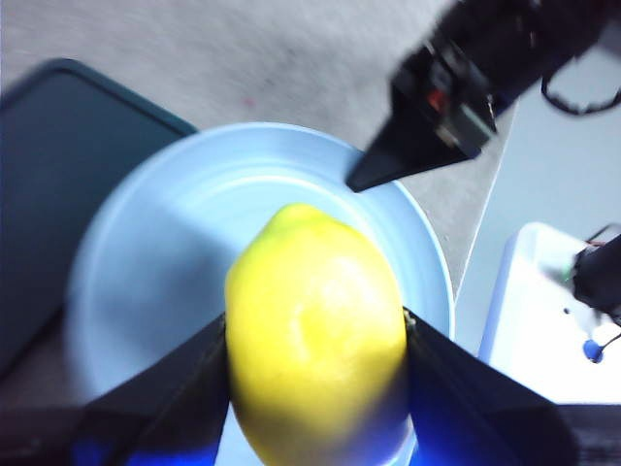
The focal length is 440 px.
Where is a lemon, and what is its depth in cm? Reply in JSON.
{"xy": [315, 330], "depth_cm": 10.8}
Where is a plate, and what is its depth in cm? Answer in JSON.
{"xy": [160, 247], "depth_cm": 25.1}
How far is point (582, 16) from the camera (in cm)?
21.0
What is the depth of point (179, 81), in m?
0.43
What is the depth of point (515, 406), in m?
0.08
